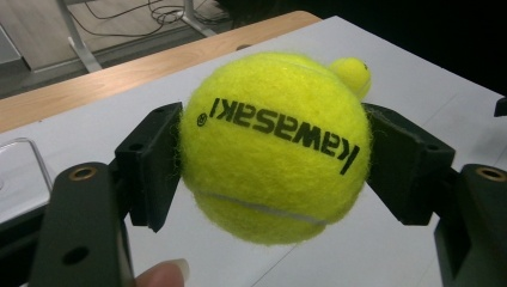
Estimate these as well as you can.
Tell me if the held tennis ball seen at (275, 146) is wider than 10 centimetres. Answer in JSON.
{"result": false}

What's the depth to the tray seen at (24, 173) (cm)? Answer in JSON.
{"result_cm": 25.9}

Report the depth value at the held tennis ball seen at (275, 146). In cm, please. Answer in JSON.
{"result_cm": 7.7}

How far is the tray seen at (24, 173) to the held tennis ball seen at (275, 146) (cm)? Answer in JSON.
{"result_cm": 30.1}

